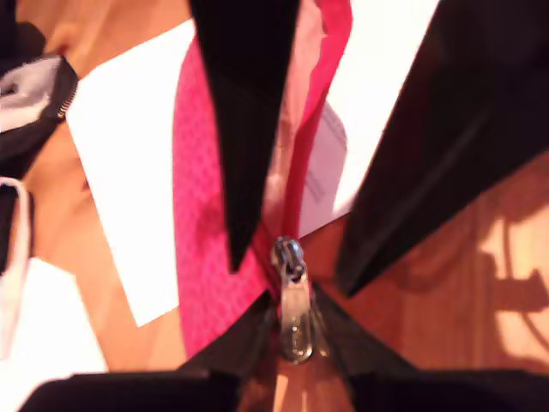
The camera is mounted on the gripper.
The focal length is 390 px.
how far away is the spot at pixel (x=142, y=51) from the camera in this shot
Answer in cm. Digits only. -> 32.0
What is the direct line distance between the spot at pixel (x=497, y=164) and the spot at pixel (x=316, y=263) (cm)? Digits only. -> 17.1
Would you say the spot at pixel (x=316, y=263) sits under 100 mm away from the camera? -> no
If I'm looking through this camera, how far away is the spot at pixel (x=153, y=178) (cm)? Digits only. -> 27.6
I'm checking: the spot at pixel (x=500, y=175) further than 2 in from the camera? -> yes
